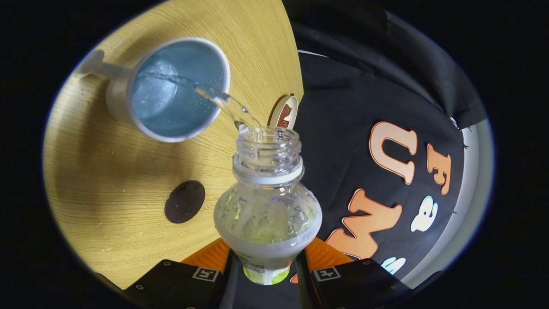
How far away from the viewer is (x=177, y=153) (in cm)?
19.9

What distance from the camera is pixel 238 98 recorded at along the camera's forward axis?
280mm

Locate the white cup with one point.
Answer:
[168, 88]

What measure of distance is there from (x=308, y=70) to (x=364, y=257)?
45.78 inches

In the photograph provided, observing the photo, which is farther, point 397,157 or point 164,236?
point 397,157

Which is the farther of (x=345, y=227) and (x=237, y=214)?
(x=345, y=227)

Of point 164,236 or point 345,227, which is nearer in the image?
point 164,236

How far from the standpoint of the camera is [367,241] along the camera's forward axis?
0.48 meters

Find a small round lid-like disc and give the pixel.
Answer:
(284, 113)

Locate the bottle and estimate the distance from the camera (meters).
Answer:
(266,212), 0.074 meters

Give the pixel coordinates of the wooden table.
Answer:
(102, 179)

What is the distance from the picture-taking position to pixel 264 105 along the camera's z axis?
0.40 m

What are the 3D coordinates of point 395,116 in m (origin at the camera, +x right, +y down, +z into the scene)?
(0.652, -0.254, 0.628)

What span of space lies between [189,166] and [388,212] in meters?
0.74

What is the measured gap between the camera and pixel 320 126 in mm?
679

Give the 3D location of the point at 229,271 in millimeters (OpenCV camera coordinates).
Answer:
(-28, 82, 66)

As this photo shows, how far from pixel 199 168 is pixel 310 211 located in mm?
242

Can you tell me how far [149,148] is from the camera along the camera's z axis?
146mm

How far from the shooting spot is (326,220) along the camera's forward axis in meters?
0.55

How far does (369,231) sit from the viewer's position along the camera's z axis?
490 millimetres

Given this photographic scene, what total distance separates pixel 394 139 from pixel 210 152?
783 millimetres
